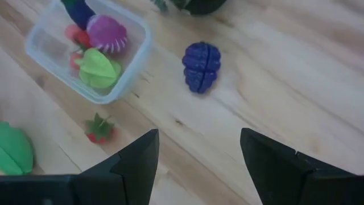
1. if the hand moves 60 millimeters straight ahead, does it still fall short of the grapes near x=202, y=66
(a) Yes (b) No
a
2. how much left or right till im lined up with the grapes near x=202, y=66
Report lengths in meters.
0.011 meters to the right.
